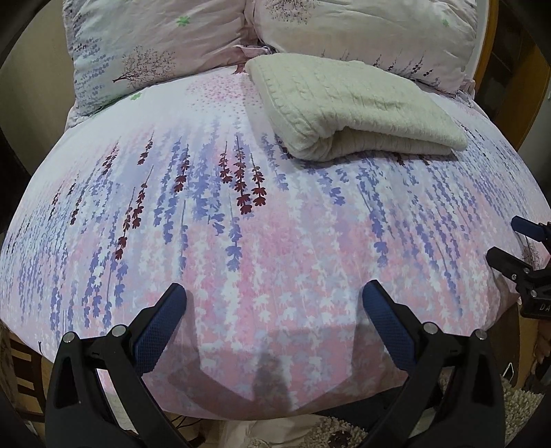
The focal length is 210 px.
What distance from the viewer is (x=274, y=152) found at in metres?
0.18

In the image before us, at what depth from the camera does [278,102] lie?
15.0 cm

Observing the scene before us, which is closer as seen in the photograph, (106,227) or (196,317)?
(196,317)

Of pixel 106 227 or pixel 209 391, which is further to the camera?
pixel 106 227

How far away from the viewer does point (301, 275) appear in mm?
120

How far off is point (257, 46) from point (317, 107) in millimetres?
321

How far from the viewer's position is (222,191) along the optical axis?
0.511 ft

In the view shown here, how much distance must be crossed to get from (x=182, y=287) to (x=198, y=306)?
0.048 feet

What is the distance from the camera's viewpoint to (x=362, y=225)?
13.7 cm

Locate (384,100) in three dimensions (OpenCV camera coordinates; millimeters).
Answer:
(100, -113, 150)

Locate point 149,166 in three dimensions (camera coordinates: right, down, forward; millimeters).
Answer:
(-123, -57, 176)

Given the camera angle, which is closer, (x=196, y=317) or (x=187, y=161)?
(x=196, y=317)

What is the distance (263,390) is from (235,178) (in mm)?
147

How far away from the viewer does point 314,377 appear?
9.0 cm

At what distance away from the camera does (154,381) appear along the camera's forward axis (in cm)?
8.3

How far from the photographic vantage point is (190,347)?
0.320ft

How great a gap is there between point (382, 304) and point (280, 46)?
42.8 cm

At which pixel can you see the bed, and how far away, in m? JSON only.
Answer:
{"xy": [241, 248], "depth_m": 0.131}
